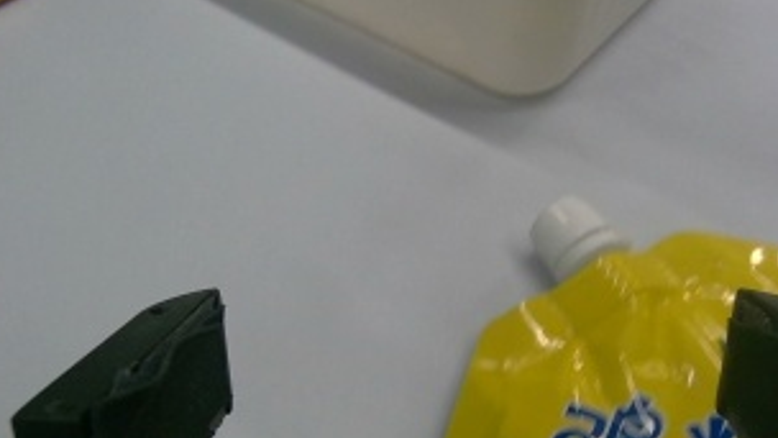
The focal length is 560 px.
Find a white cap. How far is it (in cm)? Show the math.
Pixel: (574, 236)
Opposite edges: (535, 251), (602, 219)
Apparent size = √((602 - 535)² + (251 - 219)²) = 74 px
Real size ≈ 2.1 cm
Depth = focal length × real size / apparent size = 560 × 2.1 / 74 = 15.9 cm
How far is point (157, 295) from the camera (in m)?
0.174
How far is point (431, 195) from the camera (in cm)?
18.8
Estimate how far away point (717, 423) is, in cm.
12.2
